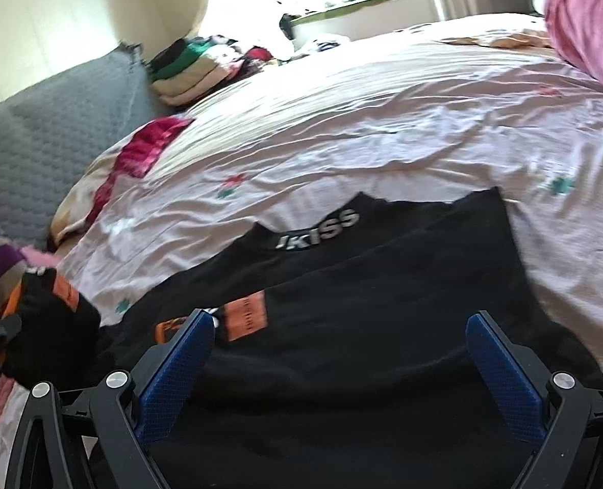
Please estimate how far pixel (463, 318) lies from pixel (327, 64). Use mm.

1199 mm

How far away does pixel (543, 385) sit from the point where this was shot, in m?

0.059 m

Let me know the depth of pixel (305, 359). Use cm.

23.7 cm

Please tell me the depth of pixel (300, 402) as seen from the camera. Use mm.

201 mm

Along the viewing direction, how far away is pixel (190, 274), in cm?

37.8 cm

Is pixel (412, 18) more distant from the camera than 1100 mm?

Yes

